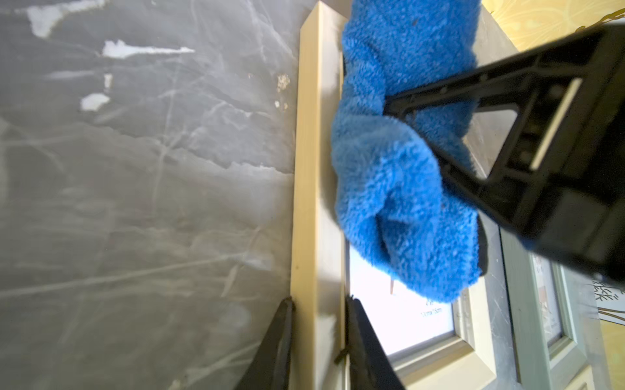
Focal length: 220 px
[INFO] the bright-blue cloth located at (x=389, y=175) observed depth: 0.08 m
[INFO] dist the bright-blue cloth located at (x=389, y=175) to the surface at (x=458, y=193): 0.03 m
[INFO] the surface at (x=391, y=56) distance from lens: 0.10 m
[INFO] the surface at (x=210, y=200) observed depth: 0.09 m
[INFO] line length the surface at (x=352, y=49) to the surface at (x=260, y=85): 0.05 m
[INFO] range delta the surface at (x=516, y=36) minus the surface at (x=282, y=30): 0.32 m
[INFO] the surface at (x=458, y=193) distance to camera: 0.09 m
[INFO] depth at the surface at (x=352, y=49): 0.11 m
